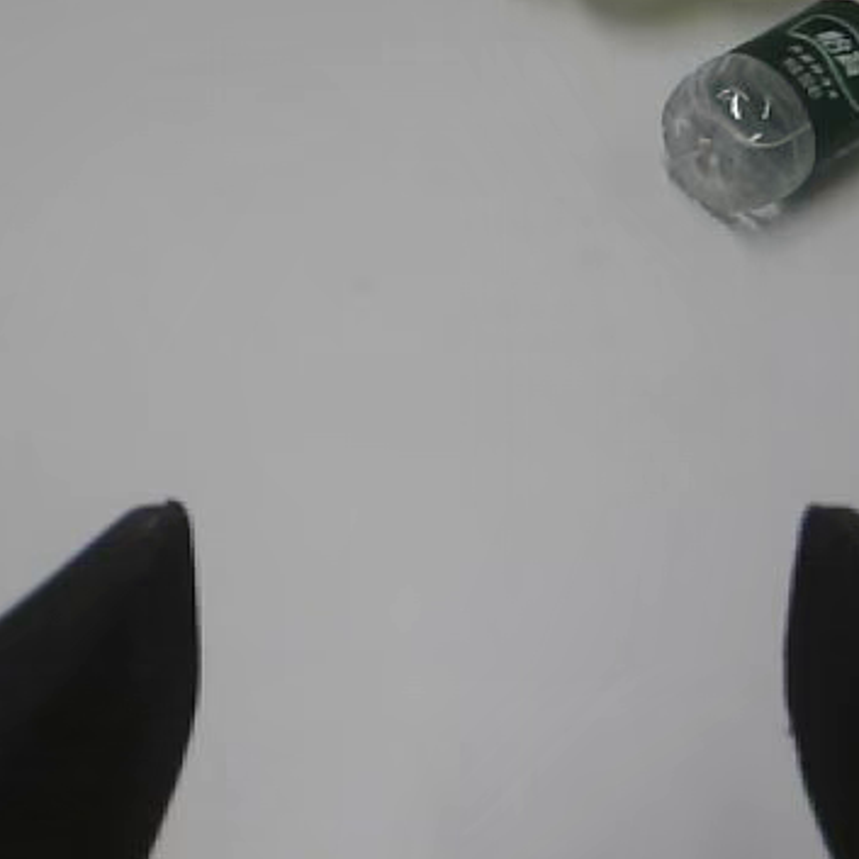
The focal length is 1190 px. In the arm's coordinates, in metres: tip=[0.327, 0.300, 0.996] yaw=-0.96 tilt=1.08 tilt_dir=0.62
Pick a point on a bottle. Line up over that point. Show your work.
Bottle: at (838, 83)
Spot straight below the gripper: below the image
Error right in the image ≈ 0.126 m
Error up in the image ≈ 0.281 m
Image right, in the arm's axes = (cos(yaw), sin(yaw)) = (cos(-0.96), sin(-0.96)) = (0.574, -0.819)
Image up, in the arm's axes = (-sin(yaw), cos(yaw)) = (0.819, 0.574)
Move = error right * image right + error up * image up = 0.126 * (0.574, -0.819) + 0.281 * (0.819, 0.574) = (0.302, 0.058) m
Target = tip + move = (0.327, 0.300) + (0.302, 0.058) = (0.629, 0.358) m
Distance to move = sqrt(0.302^2 + 0.058^2) = 0.308 m
Lined up before moving (within 0.02 m)? 0.308 >= 0.02, so no
